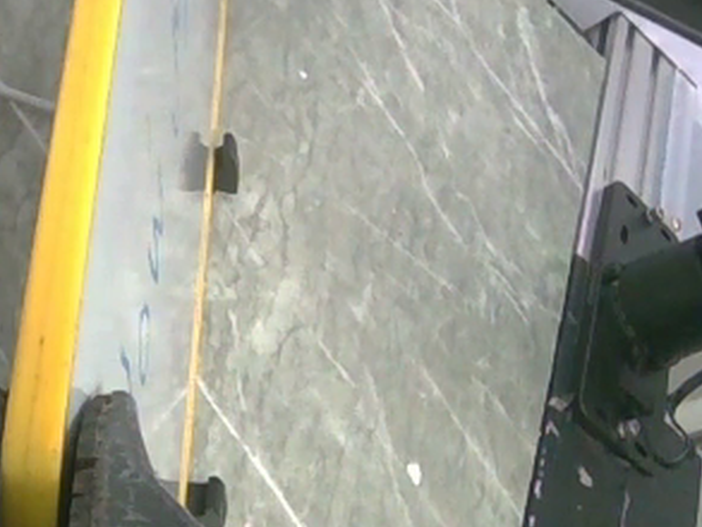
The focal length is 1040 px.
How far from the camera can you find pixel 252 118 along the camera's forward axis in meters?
0.523

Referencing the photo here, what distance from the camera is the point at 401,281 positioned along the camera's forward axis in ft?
1.826

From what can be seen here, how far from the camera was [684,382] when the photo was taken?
664mm

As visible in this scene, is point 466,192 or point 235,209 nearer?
point 235,209

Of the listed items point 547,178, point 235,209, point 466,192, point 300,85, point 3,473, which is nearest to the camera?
point 3,473

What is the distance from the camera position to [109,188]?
0.435 feet

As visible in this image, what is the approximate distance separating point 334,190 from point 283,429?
0.469 ft

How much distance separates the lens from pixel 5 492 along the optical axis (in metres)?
0.094

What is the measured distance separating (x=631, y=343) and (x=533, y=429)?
0.105 m

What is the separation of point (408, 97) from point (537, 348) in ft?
0.526

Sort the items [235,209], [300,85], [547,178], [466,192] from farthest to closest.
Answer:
[547,178] > [466,192] > [300,85] > [235,209]

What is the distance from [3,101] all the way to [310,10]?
8.87 inches

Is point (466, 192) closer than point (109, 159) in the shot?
No

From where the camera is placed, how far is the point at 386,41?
633 mm

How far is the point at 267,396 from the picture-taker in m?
0.460

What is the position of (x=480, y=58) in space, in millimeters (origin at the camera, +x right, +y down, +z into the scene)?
(77, -130, 701)

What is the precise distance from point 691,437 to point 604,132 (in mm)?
216

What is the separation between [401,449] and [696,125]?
0.476 meters

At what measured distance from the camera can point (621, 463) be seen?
62.1cm

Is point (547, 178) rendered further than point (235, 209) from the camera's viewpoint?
Yes

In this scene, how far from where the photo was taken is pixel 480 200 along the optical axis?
637mm

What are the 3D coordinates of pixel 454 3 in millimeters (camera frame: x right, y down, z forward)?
(62, -168, 706)

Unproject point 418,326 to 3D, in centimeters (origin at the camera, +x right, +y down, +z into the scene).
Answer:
(3.1, 3.3, 55.2)
